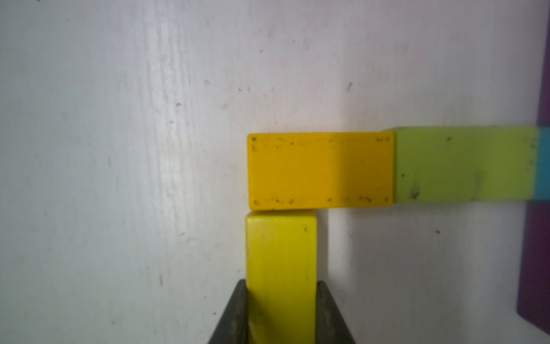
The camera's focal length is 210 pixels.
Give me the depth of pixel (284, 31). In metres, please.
~0.093m.
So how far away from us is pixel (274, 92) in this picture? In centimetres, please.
~9.5cm.
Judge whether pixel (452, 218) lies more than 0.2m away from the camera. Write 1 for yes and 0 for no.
0
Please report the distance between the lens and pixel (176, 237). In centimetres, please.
~9.8cm.
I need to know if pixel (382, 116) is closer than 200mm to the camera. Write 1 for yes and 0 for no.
1
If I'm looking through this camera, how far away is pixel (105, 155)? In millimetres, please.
~94mm.
